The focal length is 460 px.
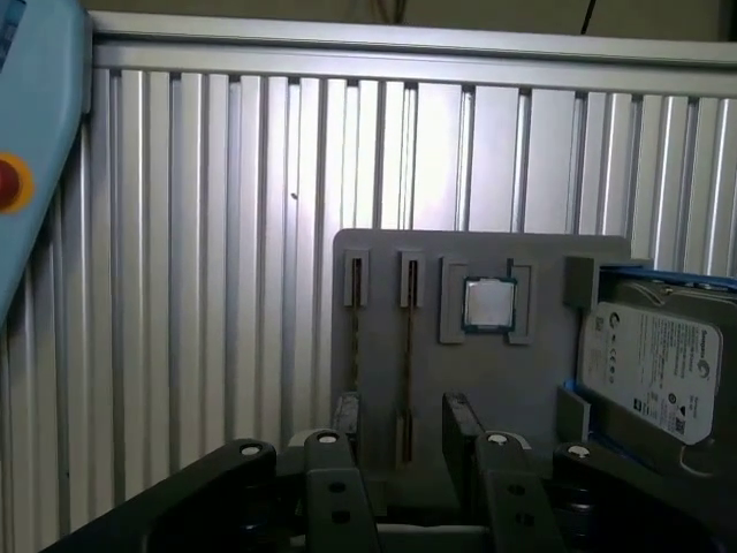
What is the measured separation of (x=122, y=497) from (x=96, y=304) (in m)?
0.143

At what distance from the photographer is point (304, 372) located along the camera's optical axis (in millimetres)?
324

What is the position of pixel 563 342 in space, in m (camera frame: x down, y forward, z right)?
(0.042, 0.317, 0.136)

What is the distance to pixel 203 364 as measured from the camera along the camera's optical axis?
0.323m

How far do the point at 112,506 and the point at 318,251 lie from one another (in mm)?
238

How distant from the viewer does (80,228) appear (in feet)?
1.022

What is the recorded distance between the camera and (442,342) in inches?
12.36

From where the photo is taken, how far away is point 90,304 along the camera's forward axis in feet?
1.044

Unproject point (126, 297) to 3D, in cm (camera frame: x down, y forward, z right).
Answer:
(1.1, 31.7, -17.0)

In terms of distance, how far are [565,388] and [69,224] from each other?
363 millimetres

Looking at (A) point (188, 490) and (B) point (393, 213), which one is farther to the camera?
(B) point (393, 213)

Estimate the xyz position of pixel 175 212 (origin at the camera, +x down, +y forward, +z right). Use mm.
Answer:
(-48, 313, -134)

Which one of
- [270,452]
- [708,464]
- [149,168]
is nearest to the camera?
[270,452]

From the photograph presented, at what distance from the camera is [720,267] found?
32.4 centimetres

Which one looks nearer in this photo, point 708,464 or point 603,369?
point 708,464

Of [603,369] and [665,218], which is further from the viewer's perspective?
[665,218]

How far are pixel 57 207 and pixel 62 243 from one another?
0.025 metres

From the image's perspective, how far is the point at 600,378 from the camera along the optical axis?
0.286 m

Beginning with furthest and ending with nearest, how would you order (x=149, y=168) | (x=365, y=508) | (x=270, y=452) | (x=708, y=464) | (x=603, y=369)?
(x=149, y=168) → (x=603, y=369) → (x=708, y=464) → (x=270, y=452) → (x=365, y=508)

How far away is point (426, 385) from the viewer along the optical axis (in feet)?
1.041

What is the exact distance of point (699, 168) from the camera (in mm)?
318

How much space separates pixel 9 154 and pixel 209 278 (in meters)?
0.138
